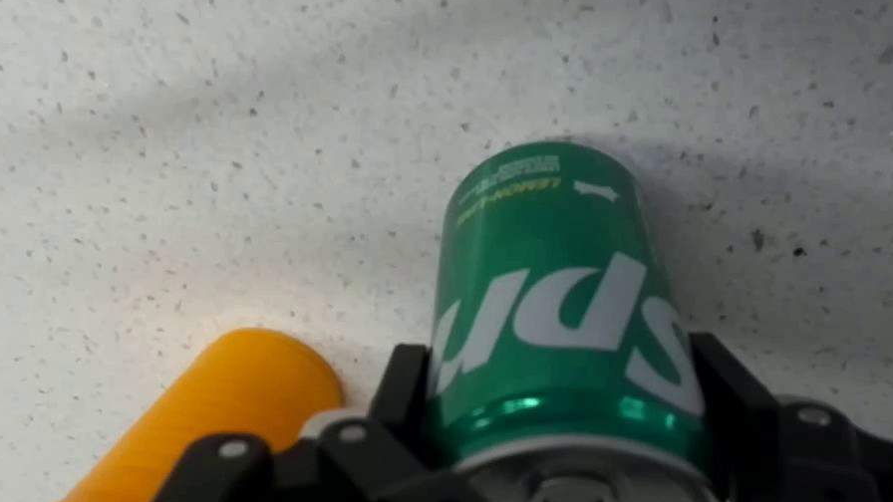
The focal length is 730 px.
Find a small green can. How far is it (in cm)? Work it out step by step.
Position in the image: (559, 265)
Edges: (428, 384), (682, 327)
Size in pixels = √((682 - 428)² + (384 - 327)²) = 260 px
Physical size ≈ 5.3 cm
Distance from the camera = focal length · physical size / size in pixels = 730 · 5.3 / 260 = 14.9 cm
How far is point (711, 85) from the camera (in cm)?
16.8
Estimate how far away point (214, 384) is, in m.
0.237
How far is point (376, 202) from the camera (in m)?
0.212
